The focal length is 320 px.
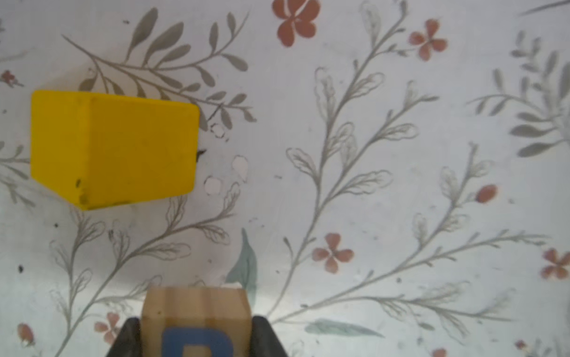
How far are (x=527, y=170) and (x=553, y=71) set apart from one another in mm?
32

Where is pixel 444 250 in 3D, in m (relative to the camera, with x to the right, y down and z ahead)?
(0.055, 0.024, 0.139)

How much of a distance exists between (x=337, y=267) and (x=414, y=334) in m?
0.040

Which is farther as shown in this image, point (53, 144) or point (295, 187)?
point (295, 187)

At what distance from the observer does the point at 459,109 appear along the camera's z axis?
129 millimetres

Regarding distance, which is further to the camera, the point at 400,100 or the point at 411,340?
the point at 411,340

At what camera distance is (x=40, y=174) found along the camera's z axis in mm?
87

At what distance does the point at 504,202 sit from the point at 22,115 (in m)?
0.174

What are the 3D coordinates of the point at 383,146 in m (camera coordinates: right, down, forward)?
(0.032, -0.011, 0.124)

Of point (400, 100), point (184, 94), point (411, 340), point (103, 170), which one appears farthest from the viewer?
point (411, 340)

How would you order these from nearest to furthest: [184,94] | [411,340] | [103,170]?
[103,170] < [184,94] < [411,340]

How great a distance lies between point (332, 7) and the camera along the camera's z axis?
0.361 feet

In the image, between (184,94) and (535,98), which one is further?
(535,98)

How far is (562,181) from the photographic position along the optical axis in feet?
0.472

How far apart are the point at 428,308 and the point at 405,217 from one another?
35mm

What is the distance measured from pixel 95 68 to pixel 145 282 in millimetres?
74

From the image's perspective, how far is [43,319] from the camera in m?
0.104

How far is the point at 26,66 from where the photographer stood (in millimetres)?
86

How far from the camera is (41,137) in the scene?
0.276 feet

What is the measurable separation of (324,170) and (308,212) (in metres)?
0.015

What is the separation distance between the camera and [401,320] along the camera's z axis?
0.140 m

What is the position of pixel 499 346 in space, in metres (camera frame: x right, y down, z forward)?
(0.078, 0.059, 0.153)

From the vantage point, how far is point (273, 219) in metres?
0.119
